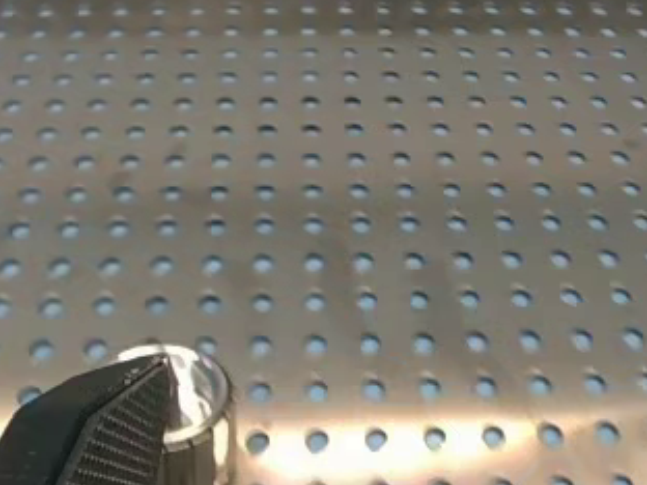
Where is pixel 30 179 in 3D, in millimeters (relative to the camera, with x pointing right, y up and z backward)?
(-100, 21, -283)

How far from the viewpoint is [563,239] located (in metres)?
0.273

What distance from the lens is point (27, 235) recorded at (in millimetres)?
265

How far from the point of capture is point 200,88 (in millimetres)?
318

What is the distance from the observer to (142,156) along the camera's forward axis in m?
0.292

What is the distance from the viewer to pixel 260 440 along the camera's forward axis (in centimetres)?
21.8

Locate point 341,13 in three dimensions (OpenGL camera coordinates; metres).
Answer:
(0.008, 0.097, -0.354)

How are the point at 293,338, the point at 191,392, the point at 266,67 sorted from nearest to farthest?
1. the point at 191,392
2. the point at 293,338
3. the point at 266,67

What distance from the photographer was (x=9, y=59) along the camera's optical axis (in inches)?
12.90

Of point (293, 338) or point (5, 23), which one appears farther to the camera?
point (5, 23)

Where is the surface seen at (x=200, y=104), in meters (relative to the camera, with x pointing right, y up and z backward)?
(-0.046, 0.052, -0.312)

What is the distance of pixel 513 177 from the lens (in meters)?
0.292

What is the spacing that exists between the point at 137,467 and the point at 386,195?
201 mm

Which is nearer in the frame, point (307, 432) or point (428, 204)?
point (307, 432)

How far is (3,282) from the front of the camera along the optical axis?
252 millimetres

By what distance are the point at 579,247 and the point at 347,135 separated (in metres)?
0.092

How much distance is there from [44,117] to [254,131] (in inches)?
3.05

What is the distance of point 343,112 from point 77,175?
99 millimetres

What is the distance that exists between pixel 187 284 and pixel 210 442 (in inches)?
2.93

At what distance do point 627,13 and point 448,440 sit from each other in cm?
23.5

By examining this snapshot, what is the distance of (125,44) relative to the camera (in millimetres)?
335

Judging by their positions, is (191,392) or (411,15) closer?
(191,392)

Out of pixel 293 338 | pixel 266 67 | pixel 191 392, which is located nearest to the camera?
pixel 191 392
